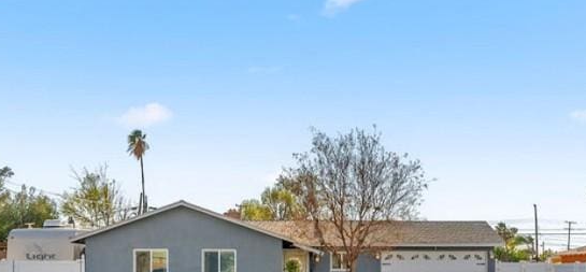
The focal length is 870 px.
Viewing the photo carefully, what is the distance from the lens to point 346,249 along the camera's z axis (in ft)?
101

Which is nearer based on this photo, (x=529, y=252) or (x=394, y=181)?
(x=394, y=181)

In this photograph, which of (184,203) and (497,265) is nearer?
(184,203)

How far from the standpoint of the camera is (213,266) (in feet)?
104

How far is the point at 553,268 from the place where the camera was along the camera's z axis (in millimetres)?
36773

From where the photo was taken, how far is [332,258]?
121ft

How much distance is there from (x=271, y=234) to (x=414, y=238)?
8786 millimetres

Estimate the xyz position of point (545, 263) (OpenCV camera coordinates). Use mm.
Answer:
(10679, 5434, 37838)

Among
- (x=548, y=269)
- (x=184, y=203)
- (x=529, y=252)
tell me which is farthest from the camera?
(x=529, y=252)

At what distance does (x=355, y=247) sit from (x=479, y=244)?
27.6 feet

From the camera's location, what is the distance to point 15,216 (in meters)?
65.0

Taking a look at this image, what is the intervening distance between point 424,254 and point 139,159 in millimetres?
31816

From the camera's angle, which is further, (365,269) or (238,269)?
(365,269)

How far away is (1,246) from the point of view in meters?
48.8

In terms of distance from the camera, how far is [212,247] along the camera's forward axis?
1243 inches

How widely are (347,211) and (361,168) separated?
1.66 m

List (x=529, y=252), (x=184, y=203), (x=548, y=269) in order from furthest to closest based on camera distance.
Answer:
(x=529, y=252)
(x=548, y=269)
(x=184, y=203)

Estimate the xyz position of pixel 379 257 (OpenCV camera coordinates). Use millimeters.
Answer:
(3415, 4853, 35137)

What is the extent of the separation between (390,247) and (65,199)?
35.6 metres

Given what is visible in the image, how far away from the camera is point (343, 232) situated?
31.2 m

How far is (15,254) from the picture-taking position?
122 feet

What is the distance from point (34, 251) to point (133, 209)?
26.7 m

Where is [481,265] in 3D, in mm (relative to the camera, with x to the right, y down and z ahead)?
(7943, 5474, 37612)
